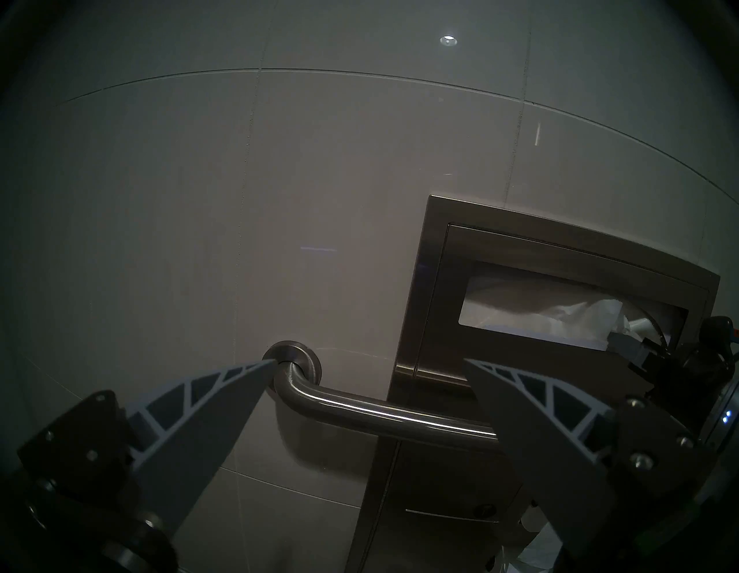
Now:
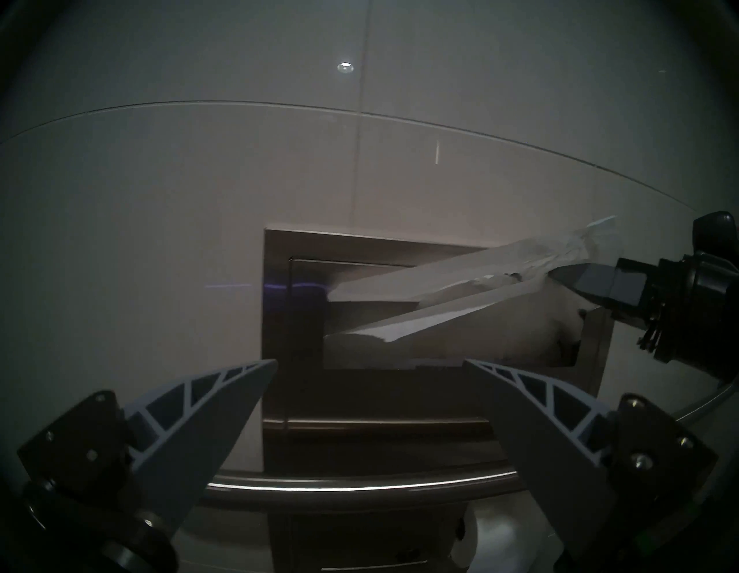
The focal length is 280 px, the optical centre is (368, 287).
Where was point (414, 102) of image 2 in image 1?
[569, 98]
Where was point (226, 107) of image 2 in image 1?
[405, 84]
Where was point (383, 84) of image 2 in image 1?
[544, 78]
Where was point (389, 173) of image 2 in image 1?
[544, 158]
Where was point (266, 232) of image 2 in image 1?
[430, 199]
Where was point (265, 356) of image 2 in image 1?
[411, 305]
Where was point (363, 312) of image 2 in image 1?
[502, 280]
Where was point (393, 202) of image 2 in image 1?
[545, 184]
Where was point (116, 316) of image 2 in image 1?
[285, 256]
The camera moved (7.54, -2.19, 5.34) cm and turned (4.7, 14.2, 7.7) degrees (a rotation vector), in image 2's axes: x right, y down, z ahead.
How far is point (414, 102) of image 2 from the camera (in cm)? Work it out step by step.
Match in image 1: (569, 98)
Lens distortion: too large to triangulate
Depth ≈ 26.5 cm
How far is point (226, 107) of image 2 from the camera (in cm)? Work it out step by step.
Match in image 1: (405, 84)
Lens distortion: too large to triangulate
Depth ≈ 24.0 cm
